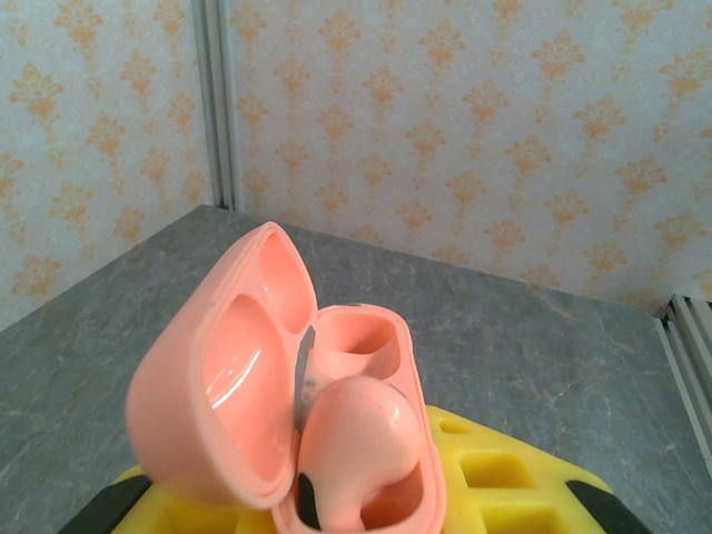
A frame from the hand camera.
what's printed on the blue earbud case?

The earbud case is pink, not blue, and no printing is visible on it.

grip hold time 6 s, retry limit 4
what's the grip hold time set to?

The grip hold time is 6 s.

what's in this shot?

A yellow gripper is holding an open pink earbud case with one earbud in it, above a grey surface with floral-patterned walls behind.

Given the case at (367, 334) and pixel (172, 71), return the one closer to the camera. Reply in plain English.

Should be the case at (367, 334).

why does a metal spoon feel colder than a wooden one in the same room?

Metal conducts heat away from your hand faster than wood does.

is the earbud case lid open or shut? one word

Open

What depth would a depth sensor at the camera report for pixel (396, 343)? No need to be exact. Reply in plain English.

I'd estimate 8 centimeters.

